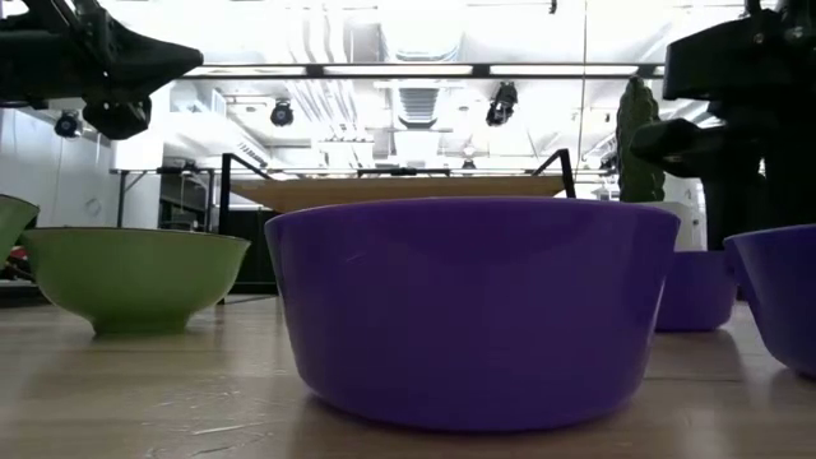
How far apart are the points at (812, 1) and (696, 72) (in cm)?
5.0
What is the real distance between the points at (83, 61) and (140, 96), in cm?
4.9
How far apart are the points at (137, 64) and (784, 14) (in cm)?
44.8
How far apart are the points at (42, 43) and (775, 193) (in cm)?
53.3
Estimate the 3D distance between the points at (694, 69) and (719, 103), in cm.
5.3
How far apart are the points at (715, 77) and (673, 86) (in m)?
0.026
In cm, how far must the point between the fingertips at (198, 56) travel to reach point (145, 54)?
4.4
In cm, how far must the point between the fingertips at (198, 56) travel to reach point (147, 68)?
4.8
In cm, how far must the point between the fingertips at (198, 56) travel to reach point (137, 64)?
5.5
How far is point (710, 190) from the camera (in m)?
0.267
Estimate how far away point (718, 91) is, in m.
0.241
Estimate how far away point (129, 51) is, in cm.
37.2
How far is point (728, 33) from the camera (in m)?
0.211
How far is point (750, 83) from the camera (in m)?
0.212
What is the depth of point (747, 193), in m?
0.263
